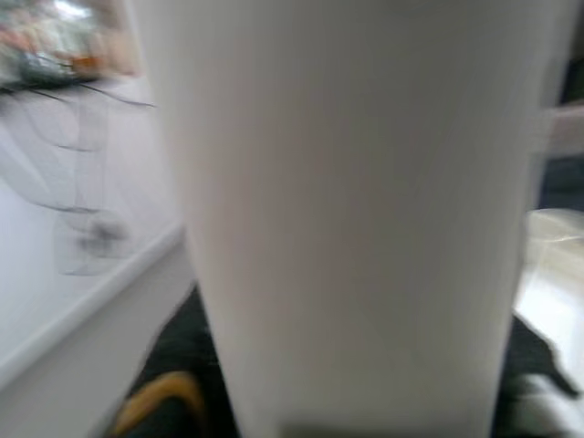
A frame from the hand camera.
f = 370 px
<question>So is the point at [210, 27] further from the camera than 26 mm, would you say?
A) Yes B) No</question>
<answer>A</answer>
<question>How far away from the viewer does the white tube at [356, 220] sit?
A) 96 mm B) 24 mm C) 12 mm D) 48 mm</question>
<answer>D</answer>
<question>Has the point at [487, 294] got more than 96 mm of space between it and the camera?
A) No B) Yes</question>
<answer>A</answer>
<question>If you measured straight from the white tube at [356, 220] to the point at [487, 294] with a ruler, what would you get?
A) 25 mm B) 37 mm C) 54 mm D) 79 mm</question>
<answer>A</answer>
